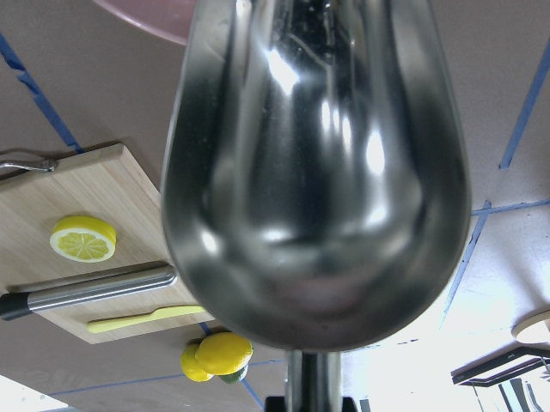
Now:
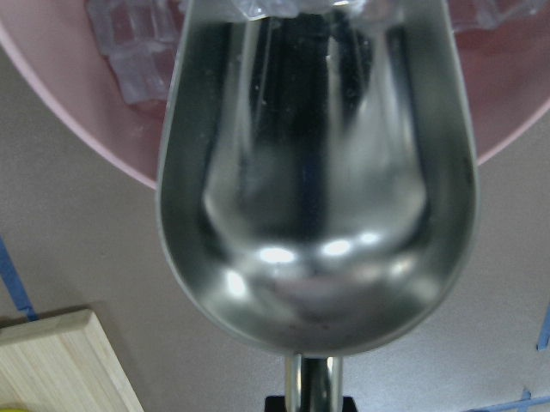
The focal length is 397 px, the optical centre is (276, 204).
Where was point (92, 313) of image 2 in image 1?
[124, 146]
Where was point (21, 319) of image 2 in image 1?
[72, 152]
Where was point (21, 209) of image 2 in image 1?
[51, 65]
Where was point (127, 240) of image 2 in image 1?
[140, 88]
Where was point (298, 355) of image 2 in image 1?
moved
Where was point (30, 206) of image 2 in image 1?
[57, 62]
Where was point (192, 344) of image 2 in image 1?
hidden
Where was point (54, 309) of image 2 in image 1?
[94, 144]
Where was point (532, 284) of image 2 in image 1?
[497, 115]
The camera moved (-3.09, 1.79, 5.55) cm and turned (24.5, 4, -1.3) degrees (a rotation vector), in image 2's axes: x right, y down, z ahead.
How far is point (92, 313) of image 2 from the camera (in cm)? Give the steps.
Same point in image 1: (124, 146)
Lens distortion: small
With the camera's turn undone = (124, 146) rotated by (-24.5, -4, 1.3) degrees = (85, 316)
Disparity in x = 85 - 92 = -7 px, too small to triangulate
Depth by eye ≈ 26.8 cm
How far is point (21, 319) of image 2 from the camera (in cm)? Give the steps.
Same point in image 1: (72, 152)
Lens distortion: small
With the camera's turn undone = (72, 152) rotated by (-24.5, -4, 1.3) degrees = (27, 322)
Disparity in x = 27 - 21 = 6 px, too small to triangulate
Depth by eye ≈ 26.7 cm
